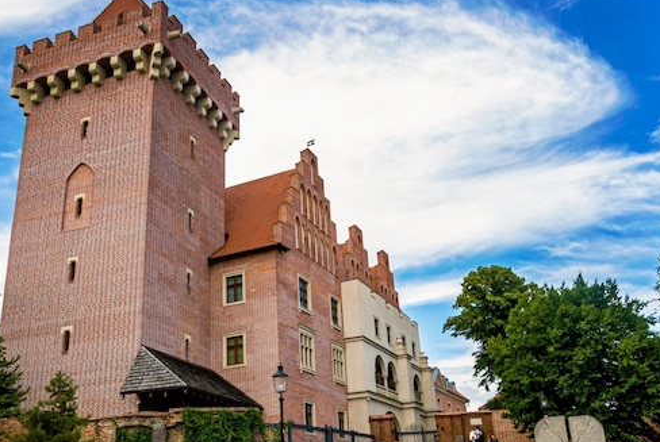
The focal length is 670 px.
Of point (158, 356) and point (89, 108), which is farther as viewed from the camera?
point (89, 108)

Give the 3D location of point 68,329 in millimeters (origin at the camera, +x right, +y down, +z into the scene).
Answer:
(-11036, 4561, 27924)

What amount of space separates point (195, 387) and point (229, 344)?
6662 mm

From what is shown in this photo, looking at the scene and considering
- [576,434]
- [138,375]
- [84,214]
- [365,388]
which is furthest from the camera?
[365,388]

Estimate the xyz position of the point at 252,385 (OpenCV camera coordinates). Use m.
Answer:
(-3.61, 7.65, 30.87)

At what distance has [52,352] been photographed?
2773 centimetres

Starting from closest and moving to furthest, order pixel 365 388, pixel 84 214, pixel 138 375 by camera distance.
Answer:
pixel 138 375 < pixel 84 214 < pixel 365 388

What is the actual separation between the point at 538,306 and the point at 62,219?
20859mm

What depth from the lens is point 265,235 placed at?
34.2 m

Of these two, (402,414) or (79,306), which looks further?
(402,414)

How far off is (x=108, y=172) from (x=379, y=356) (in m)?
19.8

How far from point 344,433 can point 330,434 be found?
15.2 ft

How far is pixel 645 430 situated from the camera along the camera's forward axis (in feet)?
73.5

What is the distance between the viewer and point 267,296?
3223 centimetres

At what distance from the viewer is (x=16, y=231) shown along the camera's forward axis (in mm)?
31142

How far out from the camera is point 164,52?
3155 centimetres

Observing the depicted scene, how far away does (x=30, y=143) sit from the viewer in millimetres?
32983

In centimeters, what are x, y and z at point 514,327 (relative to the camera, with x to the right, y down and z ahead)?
(682, 396, 2498)

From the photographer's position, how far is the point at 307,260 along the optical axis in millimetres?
36399

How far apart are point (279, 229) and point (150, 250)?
7.20 meters

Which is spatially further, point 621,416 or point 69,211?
point 69,211

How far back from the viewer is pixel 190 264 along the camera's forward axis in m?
32.1

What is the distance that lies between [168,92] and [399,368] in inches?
901
